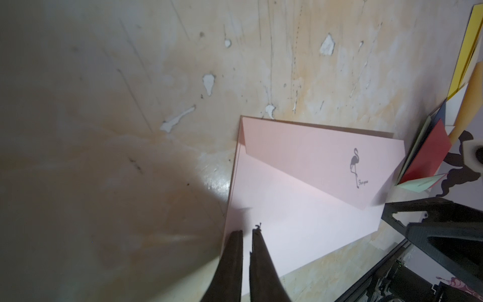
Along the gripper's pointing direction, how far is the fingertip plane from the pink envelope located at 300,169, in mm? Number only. 33
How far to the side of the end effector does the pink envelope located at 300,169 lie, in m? right 0.039
